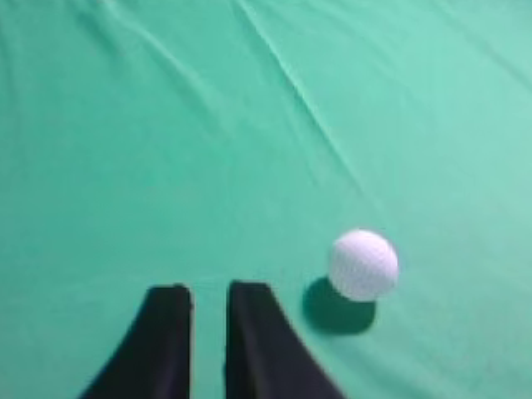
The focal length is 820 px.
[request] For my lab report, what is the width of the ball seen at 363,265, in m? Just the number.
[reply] 0.038
